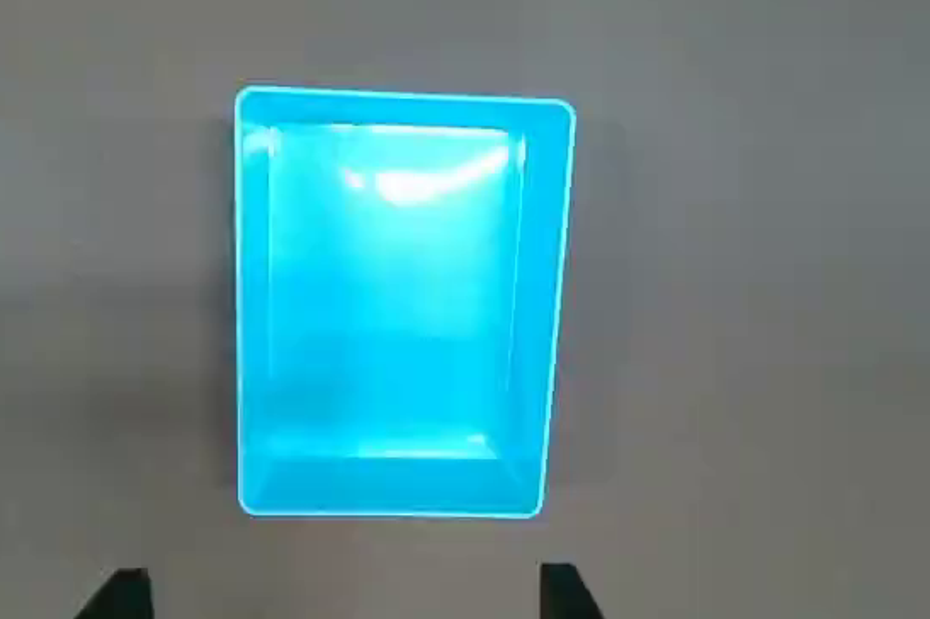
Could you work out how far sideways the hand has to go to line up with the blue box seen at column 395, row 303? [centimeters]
1.3 cm to the right or so.
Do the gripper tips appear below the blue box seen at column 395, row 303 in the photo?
Yes.
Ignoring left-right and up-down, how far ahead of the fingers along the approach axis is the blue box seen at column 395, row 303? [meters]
0.433 m more.
